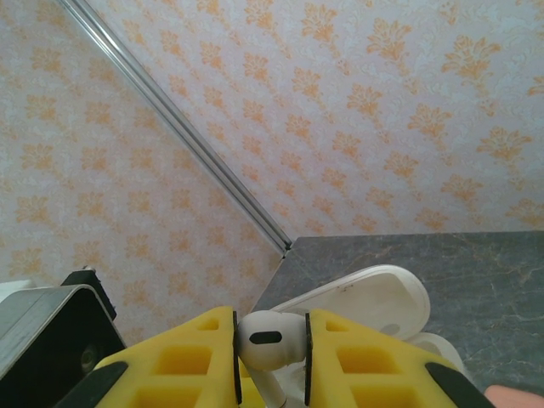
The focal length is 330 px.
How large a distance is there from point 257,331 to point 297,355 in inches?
0.48

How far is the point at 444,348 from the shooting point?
3.42 inches

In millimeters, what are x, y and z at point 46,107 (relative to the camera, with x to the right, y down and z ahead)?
(-429, -175, 615)

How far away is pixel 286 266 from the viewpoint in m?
0.81

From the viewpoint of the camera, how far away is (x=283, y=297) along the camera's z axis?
729mm

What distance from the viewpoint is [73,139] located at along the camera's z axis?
2.096 feet

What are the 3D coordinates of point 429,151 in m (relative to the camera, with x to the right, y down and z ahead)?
(0.227, -0.073, 0.487)

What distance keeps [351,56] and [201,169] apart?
0.47m

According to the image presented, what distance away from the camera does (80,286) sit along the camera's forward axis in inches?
3.76

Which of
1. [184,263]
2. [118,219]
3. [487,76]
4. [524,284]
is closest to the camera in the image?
[487,76]

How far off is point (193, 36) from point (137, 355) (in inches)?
24.08

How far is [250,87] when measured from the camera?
23.18 inches

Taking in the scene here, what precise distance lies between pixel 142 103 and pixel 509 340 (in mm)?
771

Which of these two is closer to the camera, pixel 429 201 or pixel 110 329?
pixel 110 329

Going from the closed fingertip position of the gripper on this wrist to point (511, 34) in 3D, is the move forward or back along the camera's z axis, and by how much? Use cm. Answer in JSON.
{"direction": "forward", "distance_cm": 24.6}

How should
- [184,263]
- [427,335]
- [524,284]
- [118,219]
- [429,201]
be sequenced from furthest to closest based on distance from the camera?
[184,263] → [118,219] → [429,201] → [524,284] → [427,335]

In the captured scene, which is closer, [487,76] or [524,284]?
[487,76]

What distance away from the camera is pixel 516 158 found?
0.43 m

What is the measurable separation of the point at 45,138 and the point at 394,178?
63.5 cm

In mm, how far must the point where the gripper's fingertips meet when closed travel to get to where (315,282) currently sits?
628

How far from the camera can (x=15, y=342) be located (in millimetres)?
78

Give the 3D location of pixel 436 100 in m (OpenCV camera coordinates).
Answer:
(0.209, -0.131, 0.428)

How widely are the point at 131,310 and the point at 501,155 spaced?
699 millimetres

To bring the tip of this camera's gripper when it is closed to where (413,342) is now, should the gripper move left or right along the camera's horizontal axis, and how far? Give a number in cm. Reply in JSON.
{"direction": "right", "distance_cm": 3.9}

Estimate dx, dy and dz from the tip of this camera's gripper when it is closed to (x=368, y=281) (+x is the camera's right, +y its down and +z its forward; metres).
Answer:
(0.027, -0.011, 0.006)

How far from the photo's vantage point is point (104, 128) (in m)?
0.68

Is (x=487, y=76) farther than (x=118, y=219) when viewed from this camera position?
No
